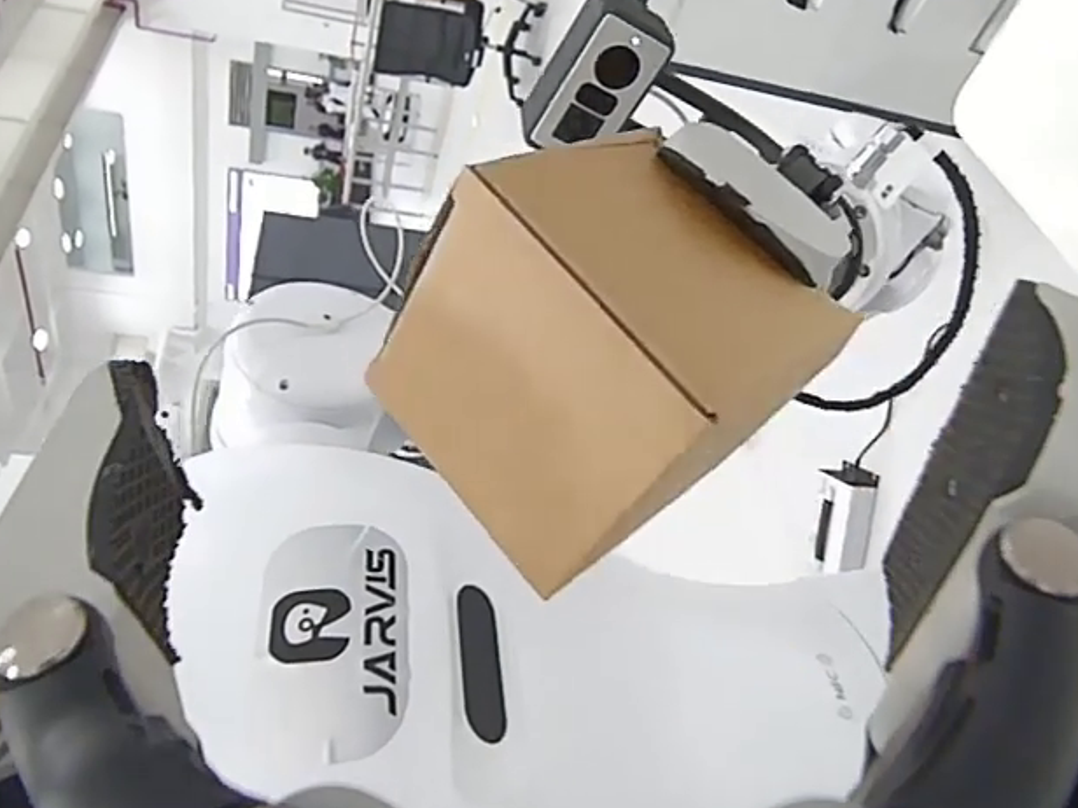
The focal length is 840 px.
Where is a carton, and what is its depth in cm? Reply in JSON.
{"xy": [592, 359], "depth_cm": 17.7}
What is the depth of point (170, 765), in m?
0.067
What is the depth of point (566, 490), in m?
0.193
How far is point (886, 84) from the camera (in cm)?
118.8
